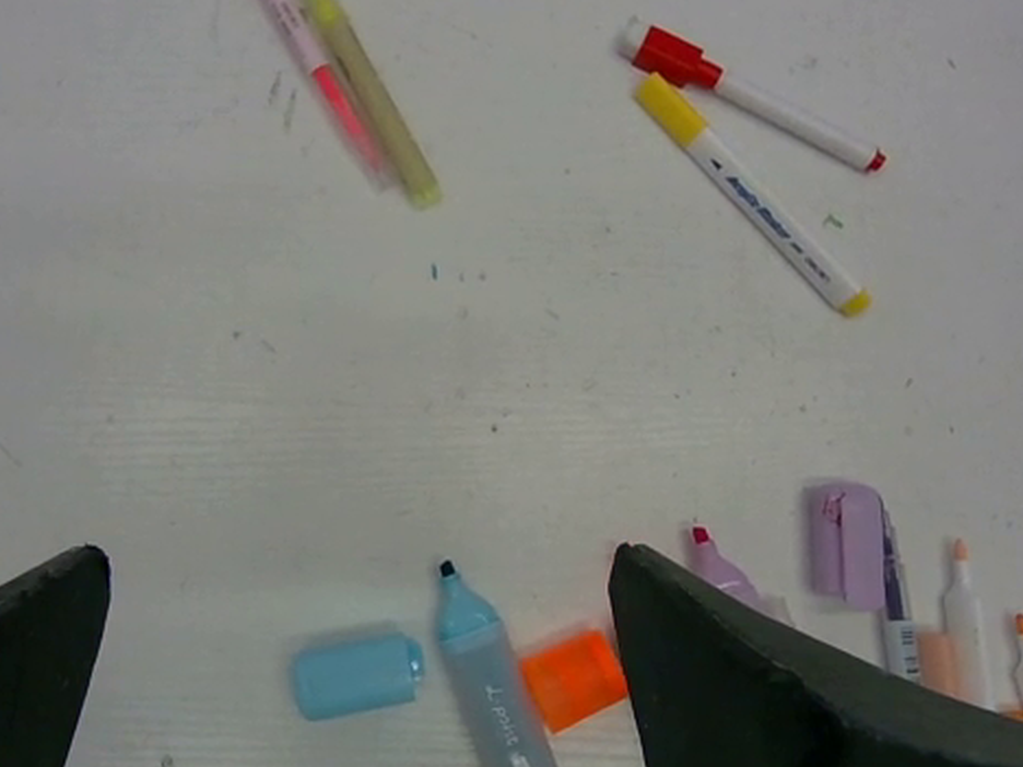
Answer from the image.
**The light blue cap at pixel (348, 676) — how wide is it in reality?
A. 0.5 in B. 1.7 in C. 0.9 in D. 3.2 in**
C

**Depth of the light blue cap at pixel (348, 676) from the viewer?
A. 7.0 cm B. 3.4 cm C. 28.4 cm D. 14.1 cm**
C

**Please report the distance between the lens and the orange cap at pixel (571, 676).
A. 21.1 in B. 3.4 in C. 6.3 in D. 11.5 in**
D

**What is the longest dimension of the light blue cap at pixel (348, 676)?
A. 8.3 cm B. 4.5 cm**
B

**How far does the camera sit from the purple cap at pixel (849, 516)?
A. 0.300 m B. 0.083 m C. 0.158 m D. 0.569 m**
A

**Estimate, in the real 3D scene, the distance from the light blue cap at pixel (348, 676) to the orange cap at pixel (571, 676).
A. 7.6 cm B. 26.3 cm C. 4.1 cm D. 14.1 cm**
A

